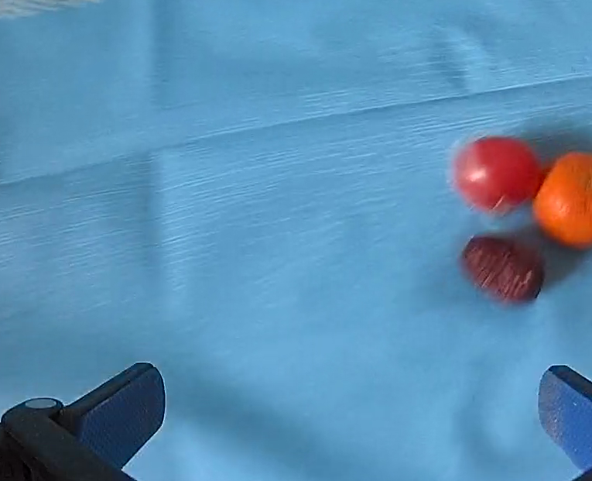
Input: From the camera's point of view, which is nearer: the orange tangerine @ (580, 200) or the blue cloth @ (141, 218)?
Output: The orange tangerine sits closer.
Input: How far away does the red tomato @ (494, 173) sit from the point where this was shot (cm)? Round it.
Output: Somewhere near 20 cm.
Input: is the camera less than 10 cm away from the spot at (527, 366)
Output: nope
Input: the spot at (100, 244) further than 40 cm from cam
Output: nope
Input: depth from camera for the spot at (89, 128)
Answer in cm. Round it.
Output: It's 25 cm away.
